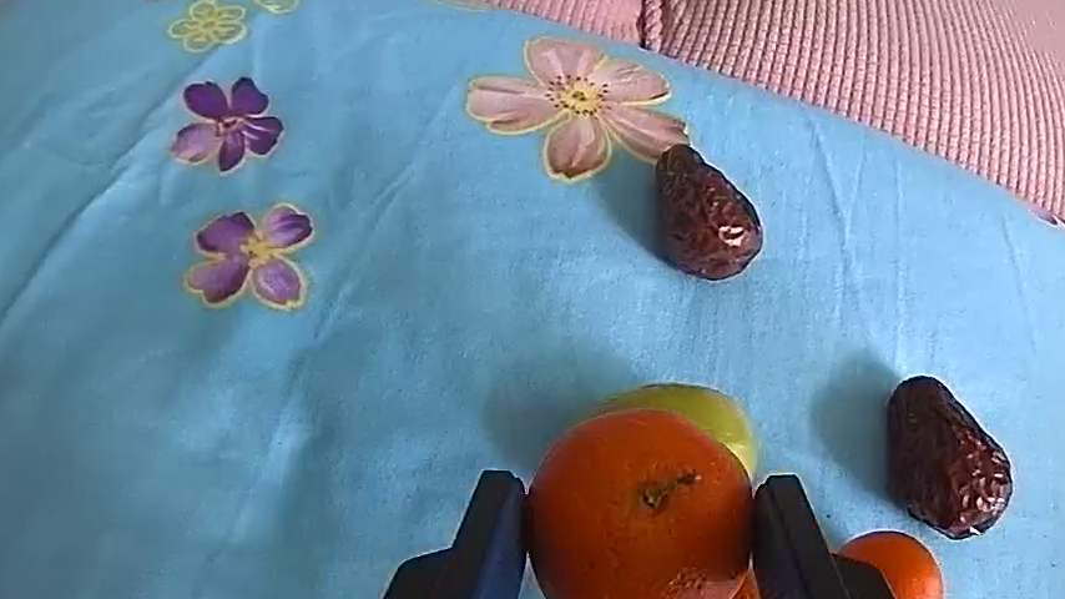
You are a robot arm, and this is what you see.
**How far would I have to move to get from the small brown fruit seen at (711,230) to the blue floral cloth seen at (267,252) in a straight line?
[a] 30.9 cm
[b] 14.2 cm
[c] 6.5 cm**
[b]

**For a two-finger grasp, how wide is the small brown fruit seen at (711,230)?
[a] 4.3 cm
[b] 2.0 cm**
[a]

